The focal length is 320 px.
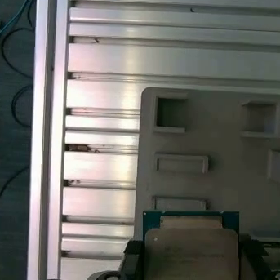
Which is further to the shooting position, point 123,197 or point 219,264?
point 123,197

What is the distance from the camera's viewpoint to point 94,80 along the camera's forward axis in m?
0.362

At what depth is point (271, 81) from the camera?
34.3cm

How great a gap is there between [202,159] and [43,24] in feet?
0.744

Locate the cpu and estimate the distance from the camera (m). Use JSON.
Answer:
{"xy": [190, 264], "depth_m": 0.146}

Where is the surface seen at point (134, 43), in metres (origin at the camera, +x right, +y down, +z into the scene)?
(-0.005, -0.107, 0.358)

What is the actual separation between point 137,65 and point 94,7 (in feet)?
0.266

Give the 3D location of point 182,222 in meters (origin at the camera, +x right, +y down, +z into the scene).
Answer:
(0.020, 0.039, 0.152)

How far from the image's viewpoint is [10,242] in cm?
126.5

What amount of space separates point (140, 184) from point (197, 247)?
0.688 ft

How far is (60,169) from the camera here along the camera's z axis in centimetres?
36.9

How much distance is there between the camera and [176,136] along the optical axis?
0.349 m

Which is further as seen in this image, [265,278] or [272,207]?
[272,207]

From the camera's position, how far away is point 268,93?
1.133ft

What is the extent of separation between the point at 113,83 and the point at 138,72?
0.099 feet

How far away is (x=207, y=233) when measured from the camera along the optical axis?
0.482 ft

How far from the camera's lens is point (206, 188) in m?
0.349
